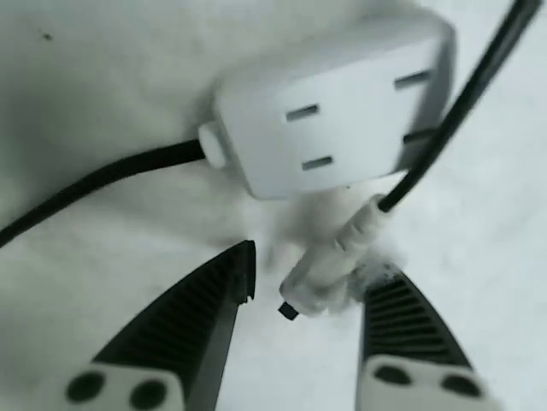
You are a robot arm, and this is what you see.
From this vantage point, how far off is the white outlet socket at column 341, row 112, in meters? ~0.078 meters
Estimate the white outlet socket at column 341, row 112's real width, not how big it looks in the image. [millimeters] ~32 millimeters
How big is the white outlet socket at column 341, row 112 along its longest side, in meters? ~0.056 meters
